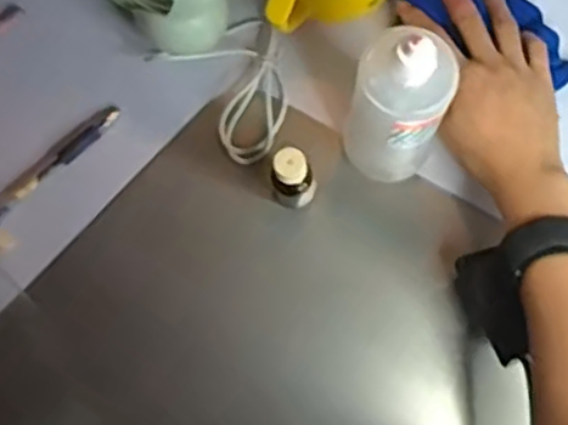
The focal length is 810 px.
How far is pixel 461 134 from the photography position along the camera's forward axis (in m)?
0.500

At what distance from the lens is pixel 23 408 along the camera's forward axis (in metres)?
0.516

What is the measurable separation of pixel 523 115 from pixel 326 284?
0.169 m

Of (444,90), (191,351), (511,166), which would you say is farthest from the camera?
(191,351)

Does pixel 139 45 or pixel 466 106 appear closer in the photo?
pixel 466 106

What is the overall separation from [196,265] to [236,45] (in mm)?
158

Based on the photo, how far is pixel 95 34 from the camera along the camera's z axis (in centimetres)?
56.9

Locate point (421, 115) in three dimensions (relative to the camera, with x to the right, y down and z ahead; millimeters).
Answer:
(75, -53, 435)

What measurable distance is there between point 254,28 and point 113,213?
0.161 meters

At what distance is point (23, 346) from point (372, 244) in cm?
22.9

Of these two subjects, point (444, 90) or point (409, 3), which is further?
point (409, 3)

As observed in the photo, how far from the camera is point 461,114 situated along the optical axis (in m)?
0.502

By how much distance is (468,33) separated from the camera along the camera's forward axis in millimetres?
522

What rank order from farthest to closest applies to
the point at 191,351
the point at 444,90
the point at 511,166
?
the point at 191,351, the point at 511,166, the point at 444,90

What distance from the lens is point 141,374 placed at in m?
0.530

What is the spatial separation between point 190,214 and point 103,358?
4.05 inches

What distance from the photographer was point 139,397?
527 mm

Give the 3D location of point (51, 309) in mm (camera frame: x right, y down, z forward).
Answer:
(-146, 59, 544)

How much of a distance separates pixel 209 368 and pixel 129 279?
76 mm

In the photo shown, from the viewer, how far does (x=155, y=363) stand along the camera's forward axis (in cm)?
53.3

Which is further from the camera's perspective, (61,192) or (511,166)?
(61,192)

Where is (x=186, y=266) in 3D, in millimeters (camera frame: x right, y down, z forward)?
(-61, 33, 541)

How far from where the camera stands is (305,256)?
0.547m
